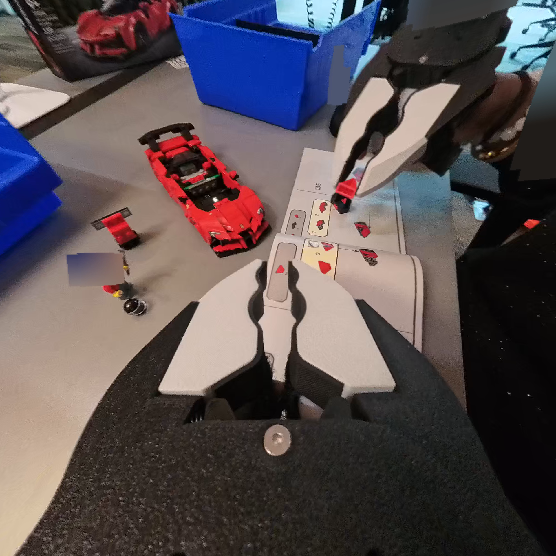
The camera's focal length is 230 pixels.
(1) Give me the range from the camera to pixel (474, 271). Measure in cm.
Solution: 23.2cm
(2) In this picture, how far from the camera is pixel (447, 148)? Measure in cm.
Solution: 18.1cm
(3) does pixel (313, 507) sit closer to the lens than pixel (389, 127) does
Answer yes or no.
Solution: yes
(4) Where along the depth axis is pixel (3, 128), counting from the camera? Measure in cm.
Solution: 18.9cm
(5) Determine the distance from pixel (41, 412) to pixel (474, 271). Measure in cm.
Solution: 37.4cm
